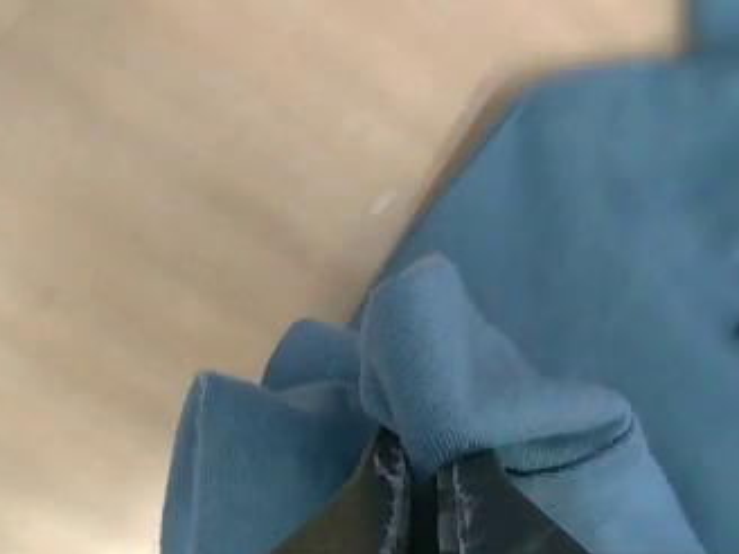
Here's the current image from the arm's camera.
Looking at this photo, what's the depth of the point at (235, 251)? approximately 262 mm
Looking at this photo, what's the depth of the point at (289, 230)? approximately 266 mm
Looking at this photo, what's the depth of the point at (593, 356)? approximately 291 mm
